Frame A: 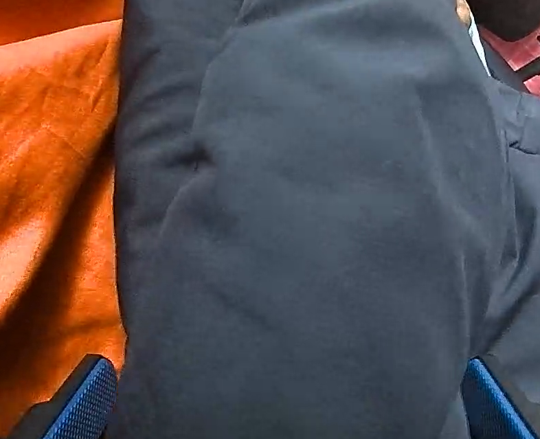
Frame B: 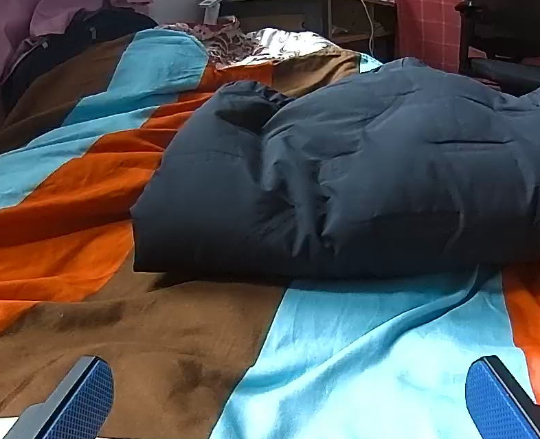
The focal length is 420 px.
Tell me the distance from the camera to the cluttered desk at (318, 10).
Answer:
From the lens, the cluttered desk at (318, 10) is about 96.3 centimeters away.
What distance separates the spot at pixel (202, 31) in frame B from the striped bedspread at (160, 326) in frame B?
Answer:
The spot at pixel (202, 31) in frame B and the striped bedspread at (160, 326) in frame B are 78.8 centimeters apart.
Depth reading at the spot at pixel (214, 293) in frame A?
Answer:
The spot at pixel (214, 293) in frame A has a depth from the camera of 8.5 centimeters.
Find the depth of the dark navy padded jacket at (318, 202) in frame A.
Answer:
The camera is separated from the dark navy padded jacket at (318, 202) in frame A by 8.9 centimeters.
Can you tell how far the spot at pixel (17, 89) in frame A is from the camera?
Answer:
The camera is separated from the spot at pixel (17, 89) in frame A by 9.8 centimeters.
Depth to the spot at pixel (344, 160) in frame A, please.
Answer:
Relative to the camera, the spot at pixel (344, 160) in frame A sits at a depth of 9.2 centimeters.
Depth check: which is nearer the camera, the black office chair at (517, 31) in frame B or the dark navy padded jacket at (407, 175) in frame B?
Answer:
Of the black office chair at (517, 31) in frame B and the dark navy padded jacket at (407, 175) in frame B, the lower depth value goes to the dark navy padded jacket.
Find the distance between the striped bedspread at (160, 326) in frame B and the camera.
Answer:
The striped bedspread at (160, 326) in frame B appears at a camera distance of 28.7 centimeters.
